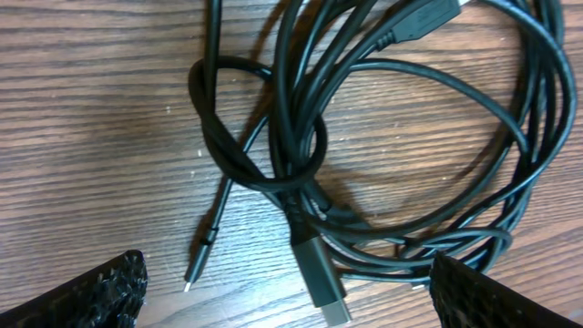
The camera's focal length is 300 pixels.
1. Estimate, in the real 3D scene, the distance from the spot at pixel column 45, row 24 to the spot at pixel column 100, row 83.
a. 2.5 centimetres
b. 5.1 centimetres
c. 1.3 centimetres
a
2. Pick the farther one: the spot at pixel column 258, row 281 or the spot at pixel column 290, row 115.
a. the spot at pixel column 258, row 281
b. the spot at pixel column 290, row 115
a
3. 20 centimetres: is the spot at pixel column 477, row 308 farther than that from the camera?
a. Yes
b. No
b
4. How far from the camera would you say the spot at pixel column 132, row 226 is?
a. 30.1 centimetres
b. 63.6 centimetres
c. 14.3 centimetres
c
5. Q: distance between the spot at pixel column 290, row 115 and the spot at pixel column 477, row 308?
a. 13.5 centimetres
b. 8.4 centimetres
b
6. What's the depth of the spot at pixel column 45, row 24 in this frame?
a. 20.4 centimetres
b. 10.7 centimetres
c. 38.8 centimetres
b
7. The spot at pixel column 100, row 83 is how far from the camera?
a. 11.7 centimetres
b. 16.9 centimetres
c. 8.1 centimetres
a
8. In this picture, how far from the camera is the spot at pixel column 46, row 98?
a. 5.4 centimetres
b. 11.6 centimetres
b
